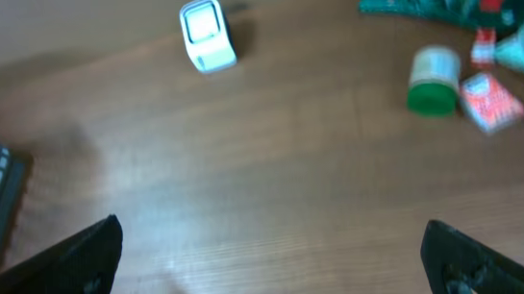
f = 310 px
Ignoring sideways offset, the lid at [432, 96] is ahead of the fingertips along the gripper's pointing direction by 35.2 centimeters.
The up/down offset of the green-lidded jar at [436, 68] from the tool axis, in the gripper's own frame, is 4.7 centimeters down.
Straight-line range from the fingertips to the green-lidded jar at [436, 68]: 44.1 centimeters.
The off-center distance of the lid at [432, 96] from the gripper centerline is 22.8 centimeters right.
